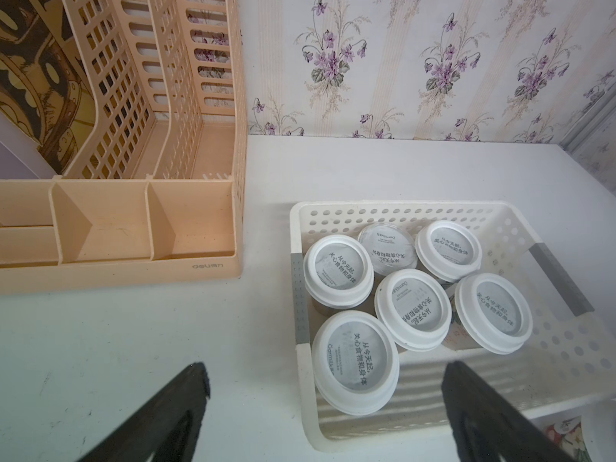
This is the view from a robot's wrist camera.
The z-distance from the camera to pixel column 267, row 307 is 0.304m.
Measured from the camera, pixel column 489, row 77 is 0.505m away.
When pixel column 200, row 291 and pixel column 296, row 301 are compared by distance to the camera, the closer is pixel column 296, row 301.
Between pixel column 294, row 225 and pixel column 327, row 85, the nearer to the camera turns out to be pixel column 294, row 225.
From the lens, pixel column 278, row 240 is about 0.361m away.
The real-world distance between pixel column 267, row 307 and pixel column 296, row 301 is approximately 0.093m.
